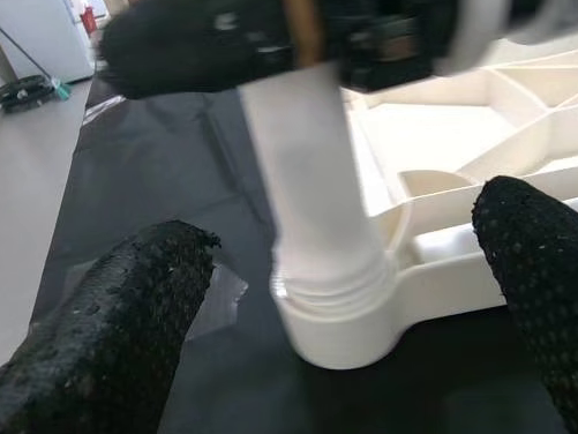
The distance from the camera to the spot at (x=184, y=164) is 17in.
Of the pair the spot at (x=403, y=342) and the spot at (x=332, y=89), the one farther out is the spot at (x=403, y=342).
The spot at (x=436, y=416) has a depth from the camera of 8in.
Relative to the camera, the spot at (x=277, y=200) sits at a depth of 7in.
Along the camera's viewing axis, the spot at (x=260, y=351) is 10in out.
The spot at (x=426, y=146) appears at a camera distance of 13in.
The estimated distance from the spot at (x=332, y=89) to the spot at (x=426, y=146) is 8in.
